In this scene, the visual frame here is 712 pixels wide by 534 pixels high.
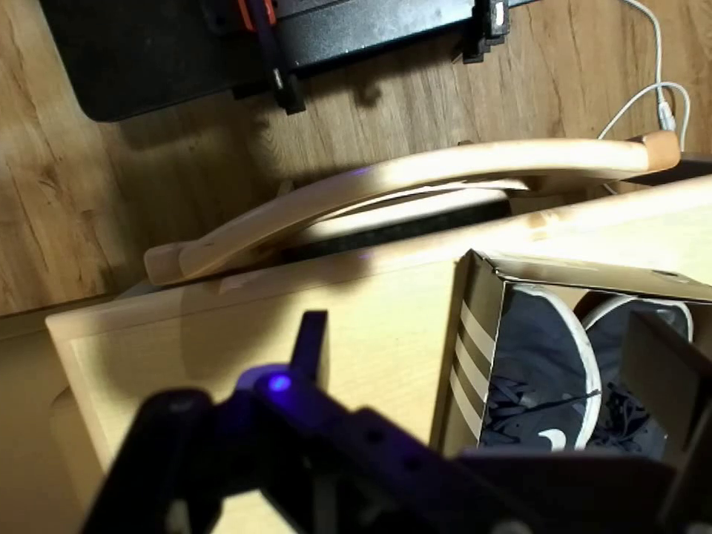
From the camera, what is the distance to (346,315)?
58.6 centimetres

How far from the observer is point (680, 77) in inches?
50.14

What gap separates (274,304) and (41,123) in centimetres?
104.4

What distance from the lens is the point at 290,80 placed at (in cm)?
52.9

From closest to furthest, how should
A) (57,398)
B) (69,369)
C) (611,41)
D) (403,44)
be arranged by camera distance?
(403,44) < (69,369) < (57,398) < (611,41)

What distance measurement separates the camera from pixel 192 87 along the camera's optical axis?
522 mm

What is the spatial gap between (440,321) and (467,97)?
0.853 meters

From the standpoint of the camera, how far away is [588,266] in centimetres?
54.0

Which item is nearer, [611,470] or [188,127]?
[611,470]

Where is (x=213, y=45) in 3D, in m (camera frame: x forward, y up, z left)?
(0.513, 0.207, 0.132)

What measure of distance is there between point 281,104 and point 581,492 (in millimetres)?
516

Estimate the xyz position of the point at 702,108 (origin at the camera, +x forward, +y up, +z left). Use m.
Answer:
(1.292, 0.383, -0.838)

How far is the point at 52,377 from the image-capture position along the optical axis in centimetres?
93.3

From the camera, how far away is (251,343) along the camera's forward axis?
593 mm

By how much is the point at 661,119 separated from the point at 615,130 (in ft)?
0.356

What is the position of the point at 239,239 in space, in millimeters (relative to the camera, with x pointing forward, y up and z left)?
(463, 23, 99)

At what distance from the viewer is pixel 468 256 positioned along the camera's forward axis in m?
0.571

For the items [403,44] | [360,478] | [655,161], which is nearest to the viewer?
[360,478]

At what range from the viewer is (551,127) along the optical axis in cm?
130.6

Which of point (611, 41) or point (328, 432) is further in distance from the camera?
point (611, 41)

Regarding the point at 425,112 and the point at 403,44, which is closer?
the point at 403,44

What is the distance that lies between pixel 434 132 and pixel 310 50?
82.9 centimetres

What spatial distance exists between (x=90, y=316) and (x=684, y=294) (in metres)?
0.586
